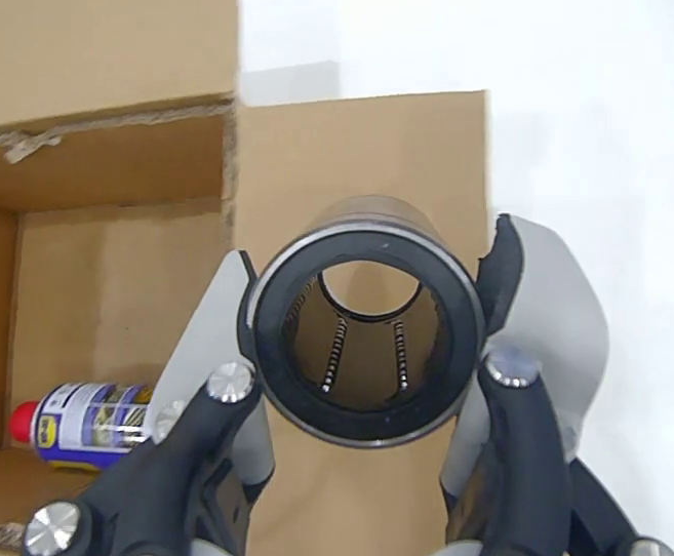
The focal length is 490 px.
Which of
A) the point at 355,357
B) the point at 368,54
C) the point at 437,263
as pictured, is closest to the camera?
the point at 437,263

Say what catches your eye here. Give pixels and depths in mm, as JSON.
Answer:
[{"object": "bearing", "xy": [366, 420], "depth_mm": 107}]

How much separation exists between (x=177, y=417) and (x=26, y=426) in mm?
374

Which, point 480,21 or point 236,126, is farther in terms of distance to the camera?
point 480,21

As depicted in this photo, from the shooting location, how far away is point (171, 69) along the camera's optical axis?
0.252 m

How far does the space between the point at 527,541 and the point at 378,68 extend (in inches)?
15.53

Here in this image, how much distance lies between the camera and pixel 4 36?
0.282 metres

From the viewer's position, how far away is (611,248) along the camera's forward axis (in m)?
0.342

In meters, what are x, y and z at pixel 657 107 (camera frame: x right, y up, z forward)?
(0.237, 0.127, 0.340)

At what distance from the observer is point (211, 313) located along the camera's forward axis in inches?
4.23

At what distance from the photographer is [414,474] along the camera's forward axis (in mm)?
212

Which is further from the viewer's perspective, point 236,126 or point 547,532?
point 236,126

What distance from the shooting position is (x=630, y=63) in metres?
0.346

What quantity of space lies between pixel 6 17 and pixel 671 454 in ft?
1.683

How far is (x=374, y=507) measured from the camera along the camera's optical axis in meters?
0.215

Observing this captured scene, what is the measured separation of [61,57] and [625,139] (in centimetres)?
37.7

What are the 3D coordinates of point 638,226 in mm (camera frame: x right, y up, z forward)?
(218, 37, 339)

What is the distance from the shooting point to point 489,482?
0.078 m
